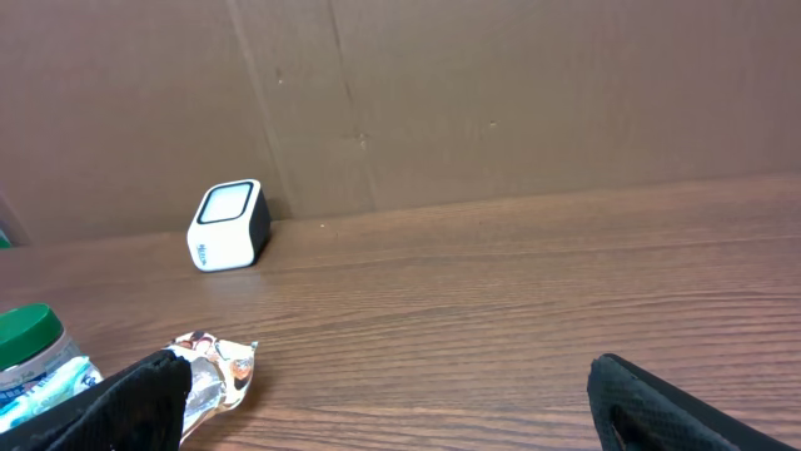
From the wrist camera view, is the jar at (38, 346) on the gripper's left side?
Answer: yes
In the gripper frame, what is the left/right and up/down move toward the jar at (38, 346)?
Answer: left: 310 millimetres; down: 169 millimetres
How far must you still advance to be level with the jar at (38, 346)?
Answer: ~198 millimetres
